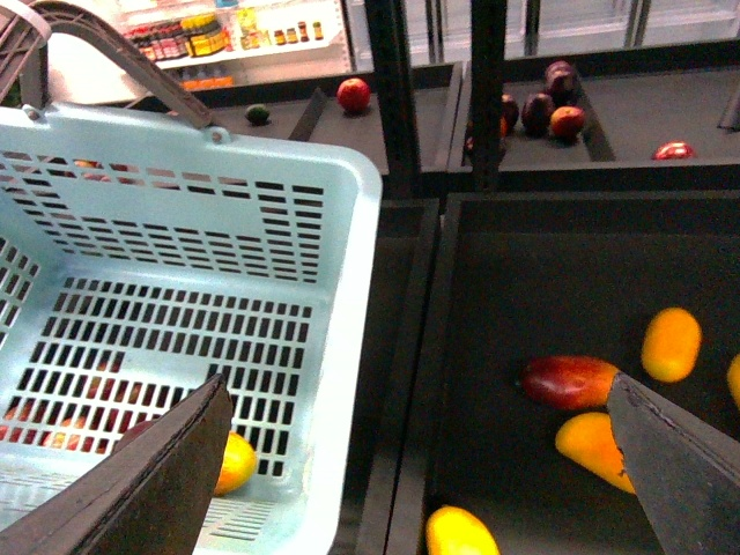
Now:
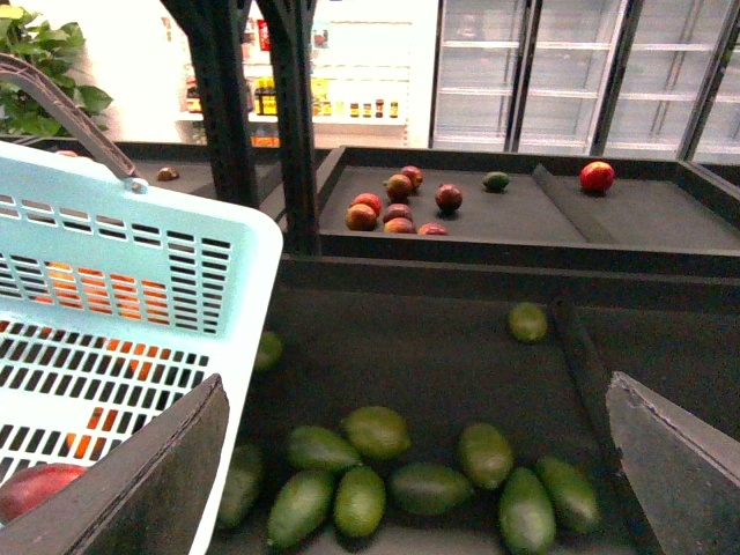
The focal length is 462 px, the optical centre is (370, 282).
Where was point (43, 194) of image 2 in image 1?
[128, 156]
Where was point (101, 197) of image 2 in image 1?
[183, 152]
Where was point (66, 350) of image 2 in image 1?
[176, 309]
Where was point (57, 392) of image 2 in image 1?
[174, 350]
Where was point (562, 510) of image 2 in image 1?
hidden
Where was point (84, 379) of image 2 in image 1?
[197, 336]
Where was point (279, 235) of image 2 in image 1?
[376, 174]
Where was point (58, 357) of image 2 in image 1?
[170, 316]
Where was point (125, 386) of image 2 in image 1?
[235, 342]
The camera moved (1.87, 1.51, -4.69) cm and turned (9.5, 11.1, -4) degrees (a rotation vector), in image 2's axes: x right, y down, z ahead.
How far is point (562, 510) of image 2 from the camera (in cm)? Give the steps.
Same point in image 1: hidden, so can't triangulate
Estimated depth ≈ 50.5 cm
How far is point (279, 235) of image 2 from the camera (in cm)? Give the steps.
Same point in image 1: (376, 174)
Lens distortion: small
With the camera's turn undone = (376, 174) rotated by (-9.5, -11.1, 4) degrees = (291, 249)
Parallax in y = 249 − 235 = 14 px
Pixels from centre = 249 − 282 = -33 px
Depth = (focal length × move down − pixels from centre × move ahead) / parallax = (462 × 1.51 − (-33) × (-4.69)) / 14 = (697.62 − 154.77) / 14 = 542.85 / 14 = 38.8 cm
